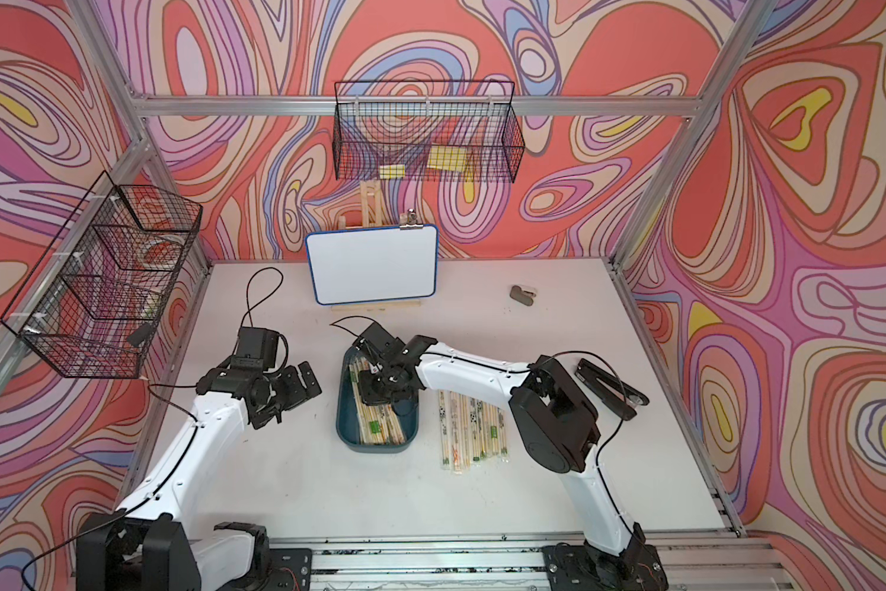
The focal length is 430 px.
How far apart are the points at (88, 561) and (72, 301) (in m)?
0.470
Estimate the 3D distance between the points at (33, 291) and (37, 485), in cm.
30.6
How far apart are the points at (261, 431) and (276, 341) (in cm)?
19.0
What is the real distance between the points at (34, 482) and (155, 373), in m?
0.363
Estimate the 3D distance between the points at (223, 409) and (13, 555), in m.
0.430
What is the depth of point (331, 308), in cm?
108.3
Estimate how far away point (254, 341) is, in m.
0.666
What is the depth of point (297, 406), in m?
0.765
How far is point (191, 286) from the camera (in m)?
1.222
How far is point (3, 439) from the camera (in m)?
0.632
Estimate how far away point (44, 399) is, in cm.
69.8
